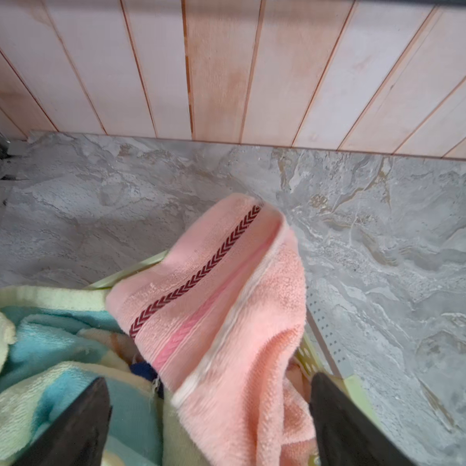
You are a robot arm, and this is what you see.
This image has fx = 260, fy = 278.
If the end effector travels 5 cm straight along where it's pointed, does it stop short of the teal-marked towel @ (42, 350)?
=> yep
Tell me the sideways offset of the teal-marked towel relative to the end effector. Use cm.
=> left 12.6 cm
